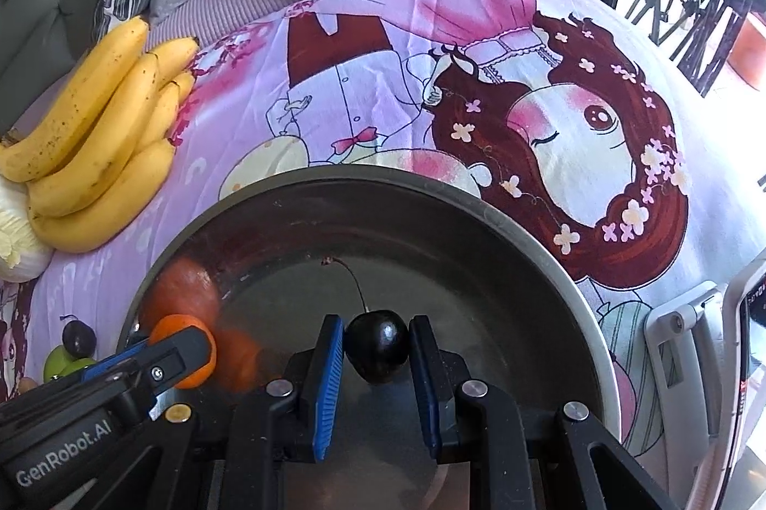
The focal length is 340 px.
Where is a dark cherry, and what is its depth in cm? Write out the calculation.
Location: (378, 343)
Opposite edges: (351, 322), (402, 365)
Apparent size = sqrt((402 - 351)^2 + (365 - 322)^2) = 67 px
True size ≈ 2.4 cm
Distance = focal length * true size / apparent size = 340 * 2.4 / 67 = 12.2 cm
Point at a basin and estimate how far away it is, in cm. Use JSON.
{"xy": [476, 200], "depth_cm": 12.5}
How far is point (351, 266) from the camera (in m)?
0.159
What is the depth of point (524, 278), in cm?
11.4
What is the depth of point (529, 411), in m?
0.072
